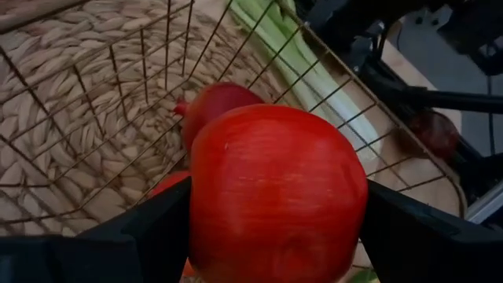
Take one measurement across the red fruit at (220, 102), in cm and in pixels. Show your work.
Actual size ≈ 6.0 cm
Endpoints: (183, 127), (244, 87)
Size in the image = sqrt((244 - 183)^2 + (127 - 87)^2) = 73 px
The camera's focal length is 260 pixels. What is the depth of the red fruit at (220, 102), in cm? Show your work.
Depth = focal length * actual size / size in the image = 260 * 6.0 / 73 = 21.4 cm
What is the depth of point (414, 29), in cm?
282.5
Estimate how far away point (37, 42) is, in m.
0.226
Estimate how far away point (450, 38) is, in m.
0.203
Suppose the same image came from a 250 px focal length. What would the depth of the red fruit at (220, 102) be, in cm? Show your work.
Depth = focal length * actual size / size in the image = 250 * 6.0 / 73 = 20.5 cm
